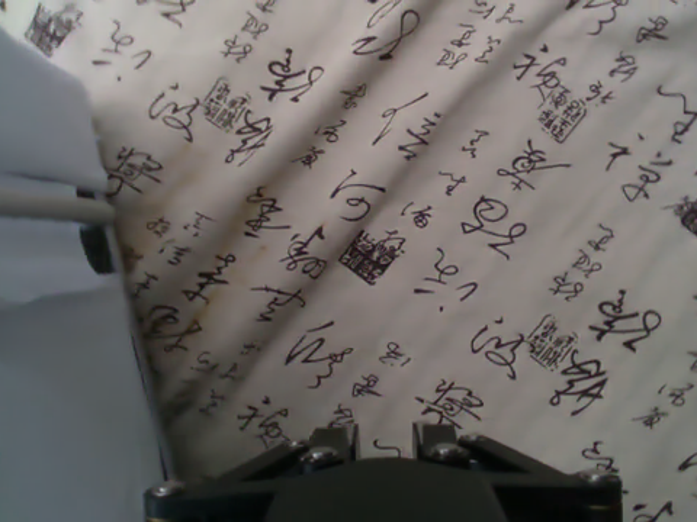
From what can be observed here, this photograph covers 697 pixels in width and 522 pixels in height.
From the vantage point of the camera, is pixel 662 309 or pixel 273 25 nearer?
pixel 662 309

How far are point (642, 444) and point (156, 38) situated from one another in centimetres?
44.3

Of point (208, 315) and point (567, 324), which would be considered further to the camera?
point (208, 315)

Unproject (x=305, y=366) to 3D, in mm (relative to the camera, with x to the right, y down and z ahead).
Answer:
(-30, 75, 469)

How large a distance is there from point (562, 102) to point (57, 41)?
1.188 feet

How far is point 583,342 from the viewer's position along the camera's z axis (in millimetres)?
443

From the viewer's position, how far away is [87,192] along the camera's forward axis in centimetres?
43.7

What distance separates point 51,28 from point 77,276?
211mm

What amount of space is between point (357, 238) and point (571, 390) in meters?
0.18

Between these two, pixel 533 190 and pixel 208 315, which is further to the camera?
pixel 208 315

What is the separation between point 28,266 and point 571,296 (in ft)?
1.09

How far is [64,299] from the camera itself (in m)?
0.37

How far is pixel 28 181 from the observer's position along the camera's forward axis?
36.9cm

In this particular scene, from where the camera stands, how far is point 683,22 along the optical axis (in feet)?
1.39

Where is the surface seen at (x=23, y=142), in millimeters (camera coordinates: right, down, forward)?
(-174, -64, 367)

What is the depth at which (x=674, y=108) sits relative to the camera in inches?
17.05

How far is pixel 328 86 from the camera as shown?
1.510 ft

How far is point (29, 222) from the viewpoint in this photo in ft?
1.21

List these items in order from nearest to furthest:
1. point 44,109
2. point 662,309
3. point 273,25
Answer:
1. point 44,109
2. point 662,309
3. point 273,25

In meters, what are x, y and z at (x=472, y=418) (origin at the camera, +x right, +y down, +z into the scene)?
(0.087, 0.110, 0.454)

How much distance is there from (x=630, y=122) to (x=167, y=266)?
336 mm

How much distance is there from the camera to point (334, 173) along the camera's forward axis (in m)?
0.46

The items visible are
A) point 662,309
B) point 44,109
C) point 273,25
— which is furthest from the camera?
point 273,25
